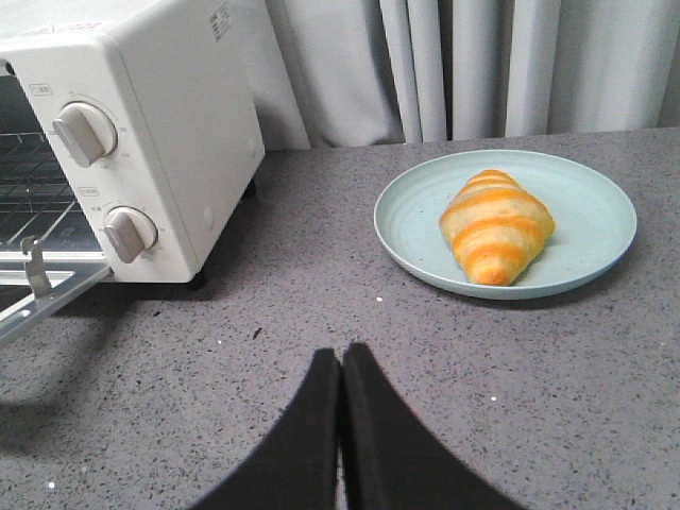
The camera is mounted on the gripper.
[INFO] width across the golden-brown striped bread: 7.8 cm
